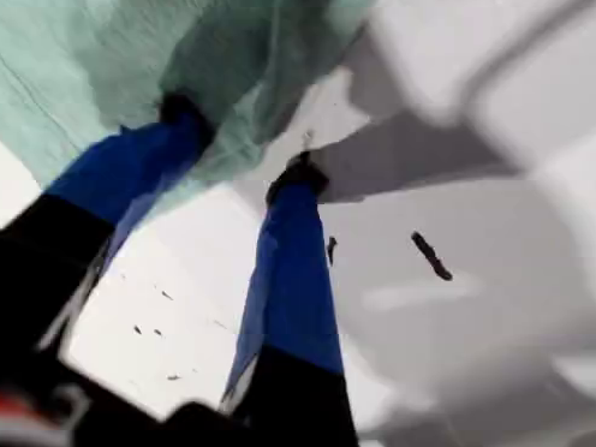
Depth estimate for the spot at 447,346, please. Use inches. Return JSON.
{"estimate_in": 7.0}

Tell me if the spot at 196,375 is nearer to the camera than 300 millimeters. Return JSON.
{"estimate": true}

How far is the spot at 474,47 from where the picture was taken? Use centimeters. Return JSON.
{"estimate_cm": 11.5}

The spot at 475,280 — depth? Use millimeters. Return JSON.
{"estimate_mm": 156}

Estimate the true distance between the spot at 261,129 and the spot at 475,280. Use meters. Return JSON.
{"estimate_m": 0.068}

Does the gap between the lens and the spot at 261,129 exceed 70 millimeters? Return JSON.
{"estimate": true}

